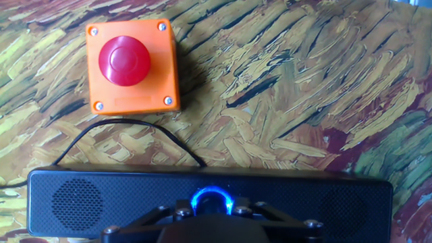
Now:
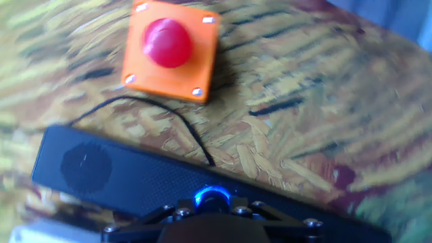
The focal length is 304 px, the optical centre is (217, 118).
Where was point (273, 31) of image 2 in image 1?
[230, 20]
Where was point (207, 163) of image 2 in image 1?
[198, 165]
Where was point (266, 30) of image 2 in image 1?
[224, 21]
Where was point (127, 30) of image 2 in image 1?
[87, 58]
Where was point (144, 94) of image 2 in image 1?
[120, 116]
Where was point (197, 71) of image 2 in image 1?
[162, 81]
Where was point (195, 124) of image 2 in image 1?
[178, 131]
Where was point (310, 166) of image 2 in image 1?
[299, 139]
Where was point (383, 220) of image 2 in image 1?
[385, 169]
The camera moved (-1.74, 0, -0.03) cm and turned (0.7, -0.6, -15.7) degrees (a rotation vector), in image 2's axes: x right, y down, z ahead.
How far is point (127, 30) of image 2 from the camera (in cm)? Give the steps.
Same point in image 1: (87, 58)
Lens distortion: small
Corrected for the turn = (87, 58) rotated by (-0.7, 0.6, 15.7) degrees = (111, 30)
Parallax in x = 111 - 127 = -16 px
Pixels from centre = 111 - 217 = -106 px
Depth = (focal length · move right - pixels from centre · move ahead) / parallax = (304 · (-1.74) - (-106) · (-0.03)) / (-16) = (-528.96 - 3.18) / (-16) = -532.14 / (-16) = 33.3 cm
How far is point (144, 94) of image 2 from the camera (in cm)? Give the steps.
Same point in image 1: (120, 116)
Lens distortion: small
Corrected for the turn = (120, 116) rotated by (-0.7, 0.6, 15.7) degrees = (127, 94)
Parallax in x = 127 - 144 = -17 px
Pixels from centre = 127 - 217 = -90 px
Depth = (focal length · move right - pixels from centre · move ahead) / parallax = (304 · (-1.74) - (-90) · (-0.03)) / (-17) = (-528.96 - 2.7) / (-17) = -531.66 / (-17) = 31.3 cm
